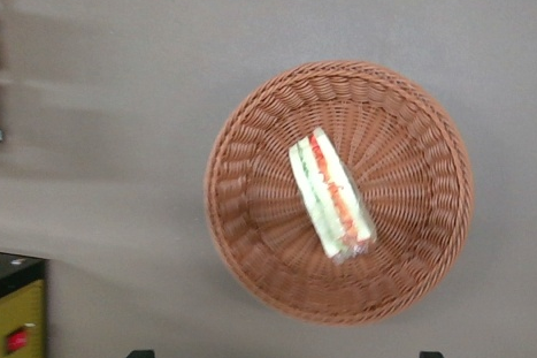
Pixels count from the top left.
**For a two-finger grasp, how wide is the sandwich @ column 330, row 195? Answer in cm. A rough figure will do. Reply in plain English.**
The estimated width of the sandwich @ column 330, row 195 is 5 centimeters.

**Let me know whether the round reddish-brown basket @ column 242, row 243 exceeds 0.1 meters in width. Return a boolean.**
true

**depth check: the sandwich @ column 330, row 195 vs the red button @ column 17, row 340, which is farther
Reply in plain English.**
Comparing the red button @ column 17, row 340 and the sandwich @ column 330, row 195, the more distant object is the red button.

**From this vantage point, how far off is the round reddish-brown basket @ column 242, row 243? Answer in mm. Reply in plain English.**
The depth of the round reddish-brown basket @ column 242, row 243 is 527 millimeters.

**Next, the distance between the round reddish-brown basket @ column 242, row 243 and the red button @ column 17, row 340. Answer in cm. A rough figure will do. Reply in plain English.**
The estimated distance from the red button @ column 17, row 340 to the round reddish-brown basket @ column 242, row 243 is 30 centimeters.

